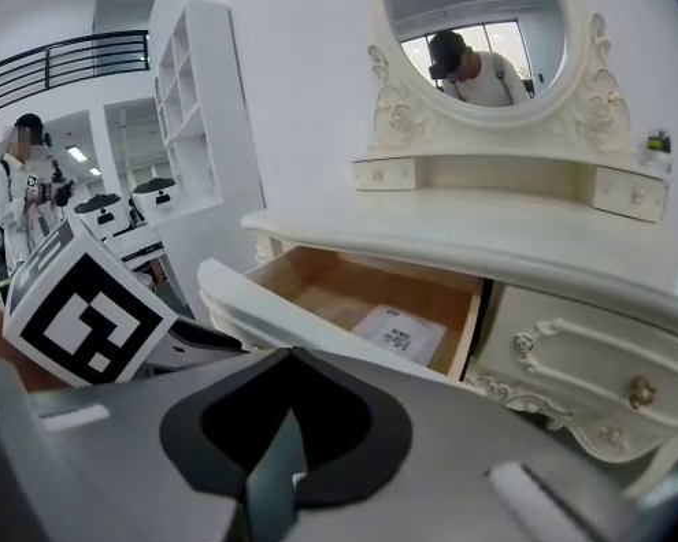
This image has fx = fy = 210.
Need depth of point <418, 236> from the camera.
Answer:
roughly 23.2cm
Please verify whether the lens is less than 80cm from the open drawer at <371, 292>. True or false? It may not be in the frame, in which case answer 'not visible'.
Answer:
true
